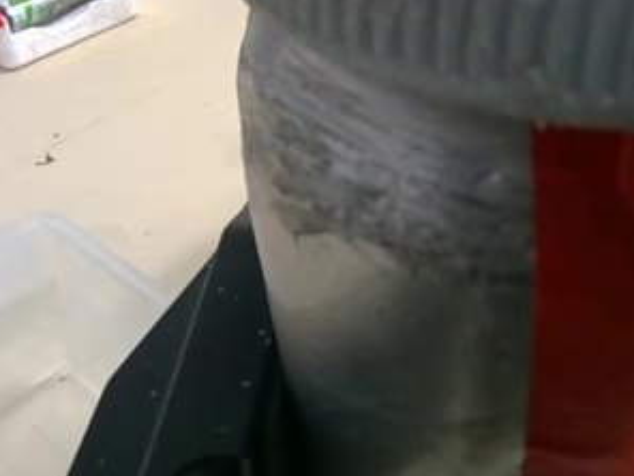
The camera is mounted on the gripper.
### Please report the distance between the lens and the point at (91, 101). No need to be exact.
367 millimeters

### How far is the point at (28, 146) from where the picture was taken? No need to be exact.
345 millimeters

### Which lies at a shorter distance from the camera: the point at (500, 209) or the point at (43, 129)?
the point at (500, 209)

